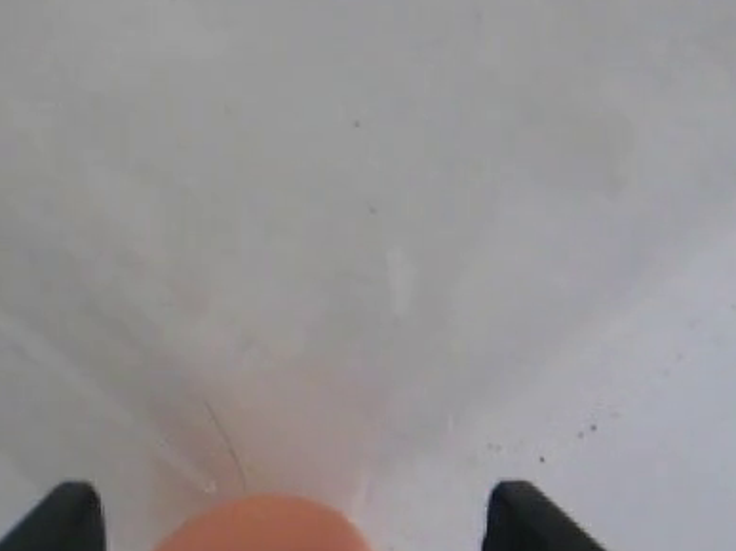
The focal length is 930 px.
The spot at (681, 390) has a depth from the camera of 161 mm.
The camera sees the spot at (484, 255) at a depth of 153 mm.
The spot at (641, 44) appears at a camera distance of 140 mm.
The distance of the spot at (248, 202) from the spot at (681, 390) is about 79 mm.
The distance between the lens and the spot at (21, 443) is 168 mm.
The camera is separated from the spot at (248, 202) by 150 mm.
